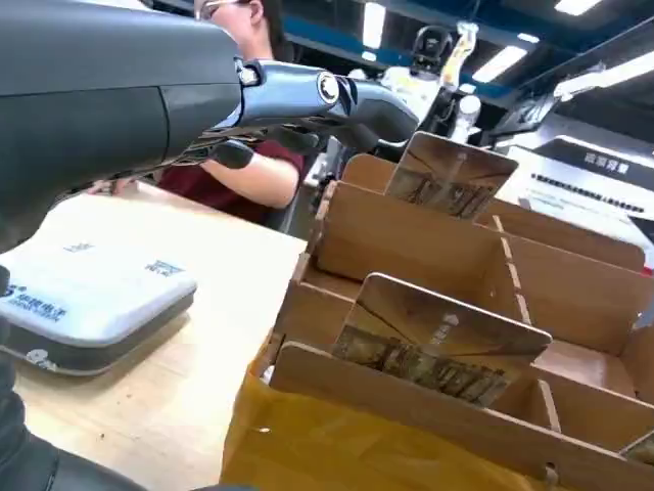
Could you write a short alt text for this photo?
A dark robotic hand reaches over a brown divided organizer holding picture cards, with a person seated behind the table.
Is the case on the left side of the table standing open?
No, it's closed.
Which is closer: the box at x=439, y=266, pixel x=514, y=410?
Pixel x=514, y=410
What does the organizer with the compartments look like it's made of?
Thin wood or fiberboard
